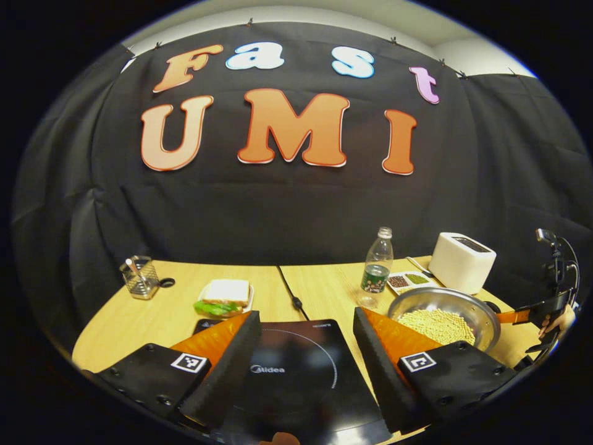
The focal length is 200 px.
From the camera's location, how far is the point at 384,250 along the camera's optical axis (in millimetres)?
367

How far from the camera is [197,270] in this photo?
1.796 feet

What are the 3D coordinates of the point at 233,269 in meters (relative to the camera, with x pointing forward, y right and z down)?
(0.577, -0.196, 0.166)

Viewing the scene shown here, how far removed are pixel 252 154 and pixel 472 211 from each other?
110.7cm

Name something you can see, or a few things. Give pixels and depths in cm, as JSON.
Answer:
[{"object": "cooktop", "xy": [302, 371], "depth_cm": 20.1}]

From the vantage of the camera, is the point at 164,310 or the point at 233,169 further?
the point at 233,169

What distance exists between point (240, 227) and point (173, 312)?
387 millimetres

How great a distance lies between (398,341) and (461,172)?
1.016 m

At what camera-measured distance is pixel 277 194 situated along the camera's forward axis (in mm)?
634

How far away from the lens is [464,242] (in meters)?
0.441

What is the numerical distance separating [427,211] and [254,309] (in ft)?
2.620

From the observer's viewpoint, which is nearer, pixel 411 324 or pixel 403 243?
pixel 411 324

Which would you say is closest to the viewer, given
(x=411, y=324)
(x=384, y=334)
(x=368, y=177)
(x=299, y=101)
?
(x=384, y=334)

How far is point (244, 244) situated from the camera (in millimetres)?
675

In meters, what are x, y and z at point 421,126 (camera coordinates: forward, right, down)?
(0.605, 0.513, -0.458)

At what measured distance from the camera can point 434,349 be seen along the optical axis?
0.060 metres

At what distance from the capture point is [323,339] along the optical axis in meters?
0.273

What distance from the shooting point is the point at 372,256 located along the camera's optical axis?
1.239 feet
